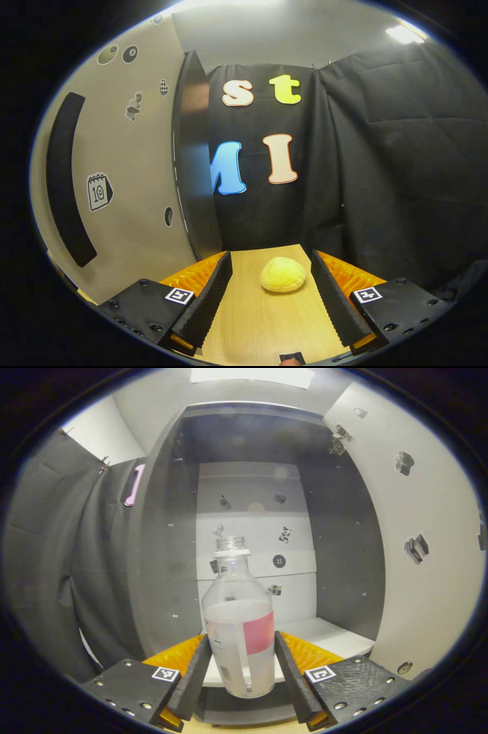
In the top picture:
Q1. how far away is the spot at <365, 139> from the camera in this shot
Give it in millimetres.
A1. 562 millimetres

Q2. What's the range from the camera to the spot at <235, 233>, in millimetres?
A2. 817 millimetres

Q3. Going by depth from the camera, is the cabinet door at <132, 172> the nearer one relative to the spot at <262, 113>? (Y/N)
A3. Y

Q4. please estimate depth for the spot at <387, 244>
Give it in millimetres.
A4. 476 millimetres

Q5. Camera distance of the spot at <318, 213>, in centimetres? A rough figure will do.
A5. 78 centimetres

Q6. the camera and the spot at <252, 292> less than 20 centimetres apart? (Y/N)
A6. N

